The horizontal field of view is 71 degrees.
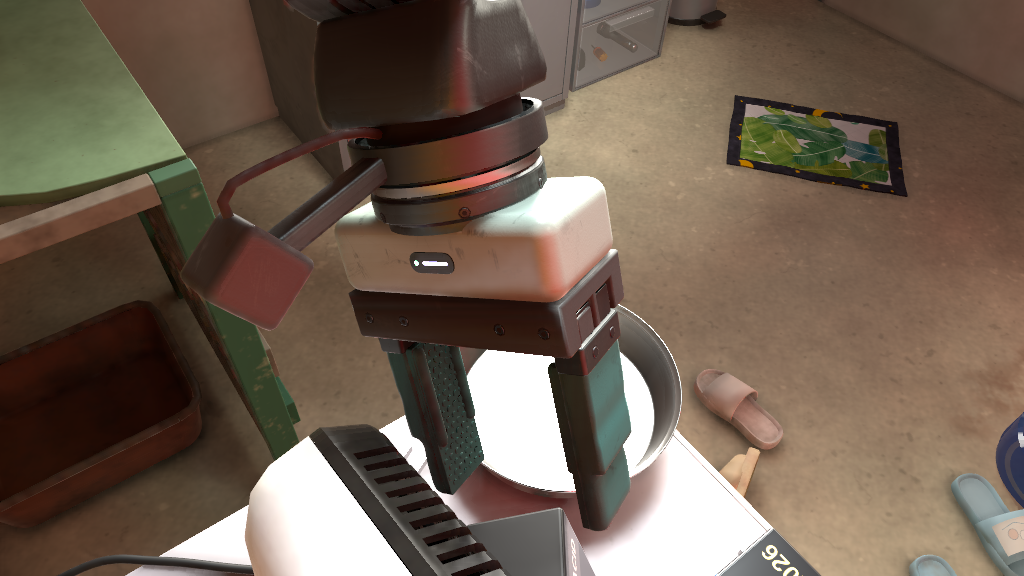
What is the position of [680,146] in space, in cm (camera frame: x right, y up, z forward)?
(49.6, 41.6, 211.7)

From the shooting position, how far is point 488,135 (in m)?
0.22

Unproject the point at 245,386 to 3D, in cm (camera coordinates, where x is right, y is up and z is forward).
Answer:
(-37.7, -13.9, 101.7)

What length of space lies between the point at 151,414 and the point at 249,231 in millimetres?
1460

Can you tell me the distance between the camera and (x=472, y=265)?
0.791 feet

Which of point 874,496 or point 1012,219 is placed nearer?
point 874,496

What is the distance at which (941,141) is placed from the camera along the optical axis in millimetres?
2175

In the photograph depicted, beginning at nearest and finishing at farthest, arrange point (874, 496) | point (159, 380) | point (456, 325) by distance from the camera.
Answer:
point (456, 325)
point (874, 496)
point (159, 380)

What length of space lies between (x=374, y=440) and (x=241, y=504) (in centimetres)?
125.3

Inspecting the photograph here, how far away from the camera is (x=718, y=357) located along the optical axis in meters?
1.61

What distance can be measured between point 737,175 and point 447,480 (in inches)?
74.29

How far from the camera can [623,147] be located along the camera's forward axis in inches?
82.88

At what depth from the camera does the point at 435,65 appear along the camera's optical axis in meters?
0.21

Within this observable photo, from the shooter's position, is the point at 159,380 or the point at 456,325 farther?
the point at 159,380

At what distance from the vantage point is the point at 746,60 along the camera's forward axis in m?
2.45

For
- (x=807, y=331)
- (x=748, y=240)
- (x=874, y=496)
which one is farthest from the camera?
(x=748, y=240)

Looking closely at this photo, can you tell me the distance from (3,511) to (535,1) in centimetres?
159.4

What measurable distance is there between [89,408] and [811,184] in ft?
6.13

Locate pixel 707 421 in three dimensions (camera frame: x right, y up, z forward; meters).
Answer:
(0.407, -0.278, 1.498)

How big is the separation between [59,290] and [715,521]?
1.72 m

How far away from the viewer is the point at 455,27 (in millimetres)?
208

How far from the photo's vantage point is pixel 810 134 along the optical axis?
2.17 meters
